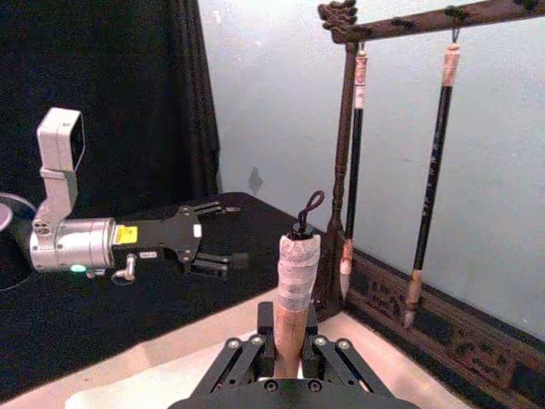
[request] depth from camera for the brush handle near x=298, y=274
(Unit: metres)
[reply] 0.115 m
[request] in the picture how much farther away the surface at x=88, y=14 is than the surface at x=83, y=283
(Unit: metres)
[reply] 0.255 m
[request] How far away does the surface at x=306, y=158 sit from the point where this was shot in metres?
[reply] 0.685 m
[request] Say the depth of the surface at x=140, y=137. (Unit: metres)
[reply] 0.913 m
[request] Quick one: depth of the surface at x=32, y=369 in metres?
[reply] 0.371 m
